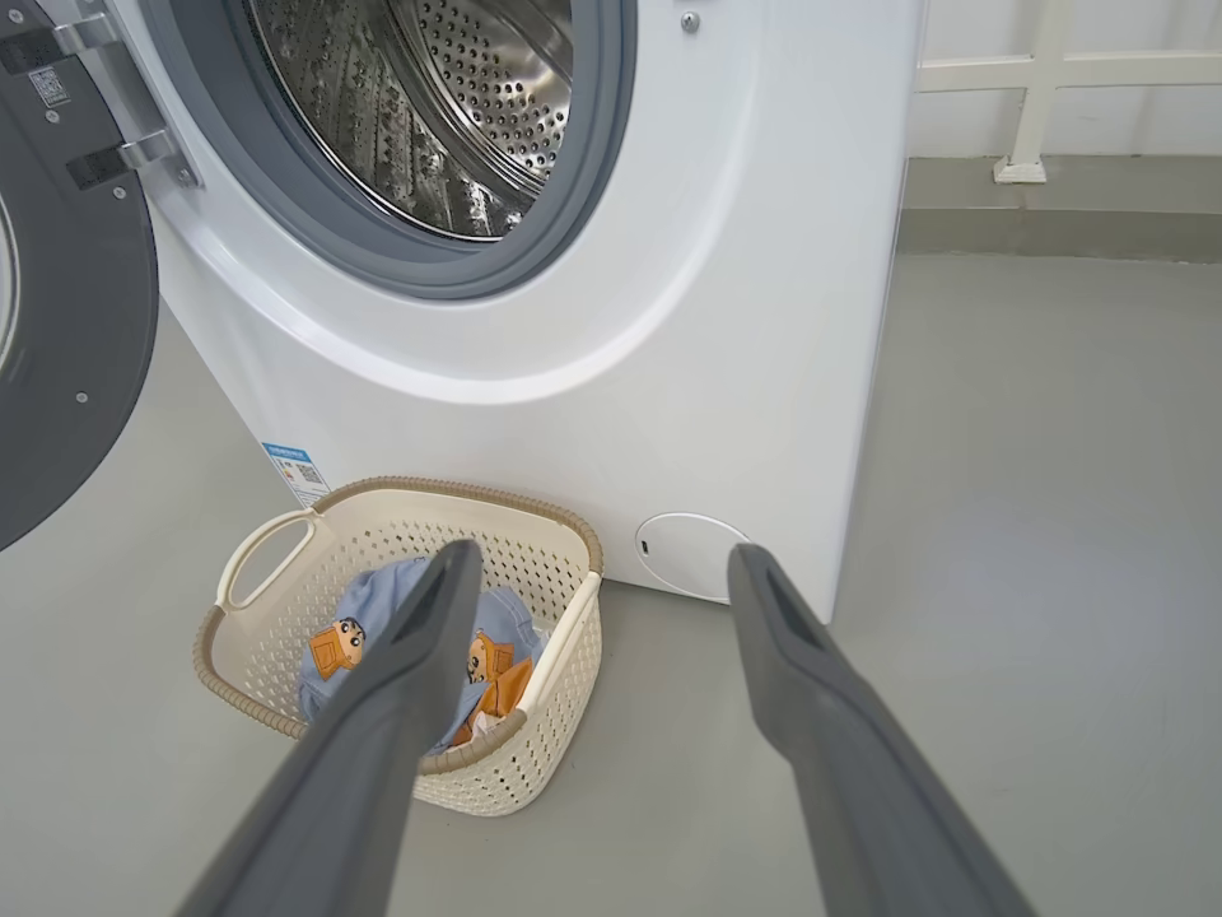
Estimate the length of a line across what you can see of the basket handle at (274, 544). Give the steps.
Actual size ≈ 10.5 cm
Edge pixels: (216, 603), (311, 508)
Apparent size = √((311 − 216)² + (603 − 508)²) = 134 px
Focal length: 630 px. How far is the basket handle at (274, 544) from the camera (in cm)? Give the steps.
Depth = focal length × actual size / apparent size = 630 × 10.5 / 134 = 49.4 cm
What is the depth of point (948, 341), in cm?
78.3
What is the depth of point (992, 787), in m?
0.406
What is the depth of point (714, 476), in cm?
43.2
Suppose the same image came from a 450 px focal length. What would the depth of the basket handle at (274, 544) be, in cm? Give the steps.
Depth = focal length × actual size / apparent size = 450 × 10.5 / 134 = 35.3 cm
